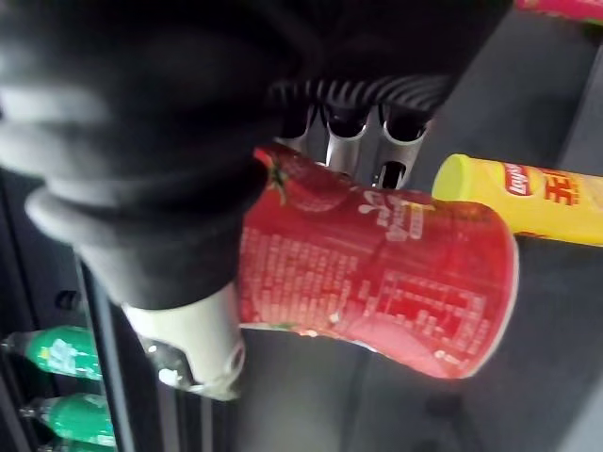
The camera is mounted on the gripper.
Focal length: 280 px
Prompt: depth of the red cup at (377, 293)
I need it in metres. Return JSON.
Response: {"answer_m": 0.087}

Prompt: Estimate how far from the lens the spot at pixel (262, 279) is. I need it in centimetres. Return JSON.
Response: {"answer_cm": 8.7}

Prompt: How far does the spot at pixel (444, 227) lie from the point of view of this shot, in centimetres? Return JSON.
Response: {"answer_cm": 9.2}

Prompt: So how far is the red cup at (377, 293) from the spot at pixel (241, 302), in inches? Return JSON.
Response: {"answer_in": 1.6}

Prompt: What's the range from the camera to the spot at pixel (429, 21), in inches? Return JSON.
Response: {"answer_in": 2.2}

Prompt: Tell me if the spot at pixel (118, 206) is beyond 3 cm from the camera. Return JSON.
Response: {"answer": true}

